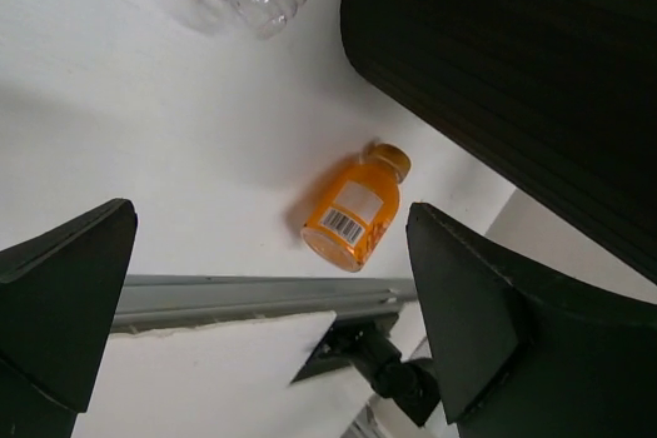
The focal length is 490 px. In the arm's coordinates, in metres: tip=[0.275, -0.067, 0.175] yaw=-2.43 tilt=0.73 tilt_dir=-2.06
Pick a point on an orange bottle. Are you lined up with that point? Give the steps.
Orange bottle: at (354, 210)
Spot straight below the gripper: (77, 44)
Error right in the picture ≈ 0.174 m
Error up in the picture ≈ -0.184 m
Picture right, in the arm's axes = (cos(yaw), sin(yaw)) = (cos(-2.43), sin(-2.43)) = (-0.757, -0.653)
Picture up, in the arm's axes = (-sin(yaw), cos(yaw)) = (0.653, -0.757)
Move = error right × picture right + error up × picture up = 0.174 × (-0.757, -0.653) + (-0.184) × (0.653, -0.757) = (-0.252, 0.026) m
Target = tip + move = (0.275, -0.067) + (-0.252, 0.026) = (0.023, -0.041) m
Length of the move = √((-0.252)² + 0.026²) = 0.253 m
Lined up (within 0.02 m)? 0.253 ≥ 0.02, so no
